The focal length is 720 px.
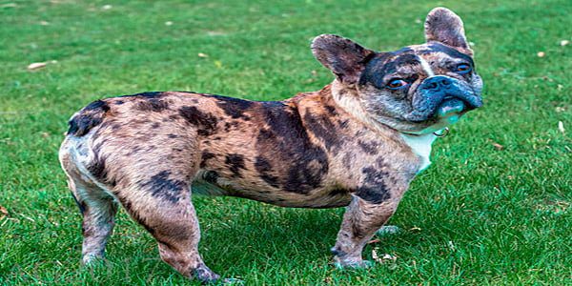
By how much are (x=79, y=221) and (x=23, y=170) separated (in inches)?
53.9

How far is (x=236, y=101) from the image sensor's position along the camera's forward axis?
3.97m

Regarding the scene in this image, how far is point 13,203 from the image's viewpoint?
511 cm

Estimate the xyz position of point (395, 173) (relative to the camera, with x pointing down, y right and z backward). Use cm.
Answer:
(16, 58, -383)

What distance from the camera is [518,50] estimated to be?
984 cm

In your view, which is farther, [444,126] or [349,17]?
[349,17]

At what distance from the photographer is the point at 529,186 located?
5039 mm

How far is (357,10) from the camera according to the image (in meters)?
15.0

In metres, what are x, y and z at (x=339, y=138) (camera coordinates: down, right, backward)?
(-0.02, 0.29, -3.89)

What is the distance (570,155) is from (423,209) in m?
1.59

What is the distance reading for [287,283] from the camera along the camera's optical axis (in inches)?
148

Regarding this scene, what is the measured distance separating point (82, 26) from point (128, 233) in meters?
10.7

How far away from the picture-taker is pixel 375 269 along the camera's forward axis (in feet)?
13.0

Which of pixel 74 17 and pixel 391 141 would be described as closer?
pixel 391 141

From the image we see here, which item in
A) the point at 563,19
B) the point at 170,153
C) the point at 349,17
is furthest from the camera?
the point at 349,17

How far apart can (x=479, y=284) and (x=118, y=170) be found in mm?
1908

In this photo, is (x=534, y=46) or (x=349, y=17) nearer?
(x=534, y=46)

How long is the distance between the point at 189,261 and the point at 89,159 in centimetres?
73

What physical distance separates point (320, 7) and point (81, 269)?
12532 millimetres

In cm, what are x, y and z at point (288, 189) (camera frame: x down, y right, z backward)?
(25, 1, -389)

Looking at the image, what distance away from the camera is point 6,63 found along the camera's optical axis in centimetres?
1073

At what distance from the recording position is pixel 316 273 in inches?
155

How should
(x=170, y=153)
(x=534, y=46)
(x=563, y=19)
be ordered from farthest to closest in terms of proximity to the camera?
(x=563, y=19) > (x=534, y=46) > (x=170, y=153)
